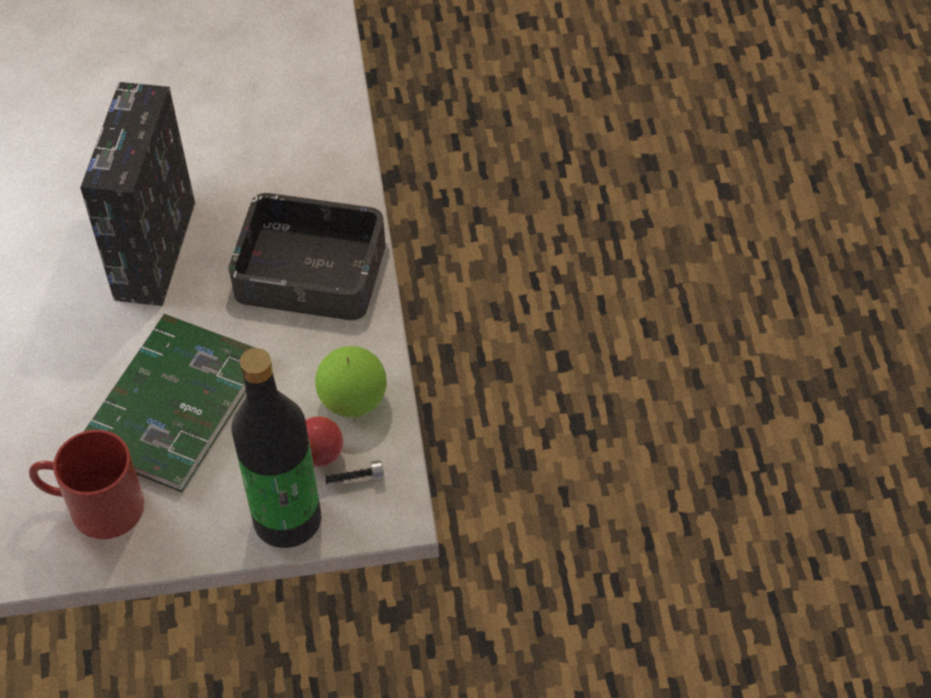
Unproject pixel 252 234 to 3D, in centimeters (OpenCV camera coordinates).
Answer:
(-25.8, -13.9, 221.3)

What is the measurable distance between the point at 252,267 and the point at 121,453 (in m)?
0.328

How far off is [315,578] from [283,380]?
3.204 feet

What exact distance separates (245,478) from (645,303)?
61.66 inches

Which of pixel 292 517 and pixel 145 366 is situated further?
pixel 145 366

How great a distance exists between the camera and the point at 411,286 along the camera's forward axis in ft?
11.100

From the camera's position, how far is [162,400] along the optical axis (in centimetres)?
208.8

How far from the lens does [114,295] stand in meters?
2.185

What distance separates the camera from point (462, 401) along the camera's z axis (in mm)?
3233

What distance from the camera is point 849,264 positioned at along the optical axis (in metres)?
3.389

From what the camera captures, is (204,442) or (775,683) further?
(775,683)

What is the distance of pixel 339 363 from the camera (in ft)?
6.700

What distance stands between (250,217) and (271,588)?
997 mm

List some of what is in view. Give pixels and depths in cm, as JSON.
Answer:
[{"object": "bolt", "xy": [359, 473], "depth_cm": 202.8}, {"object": "bin", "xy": [307, 256], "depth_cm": 222.3}]

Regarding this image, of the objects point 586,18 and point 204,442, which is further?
point 586,18

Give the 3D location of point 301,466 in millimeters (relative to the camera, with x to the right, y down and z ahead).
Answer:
(-169, 121, 1885)

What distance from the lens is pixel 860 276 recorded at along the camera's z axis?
132.79 inches

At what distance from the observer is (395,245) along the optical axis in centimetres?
344.0
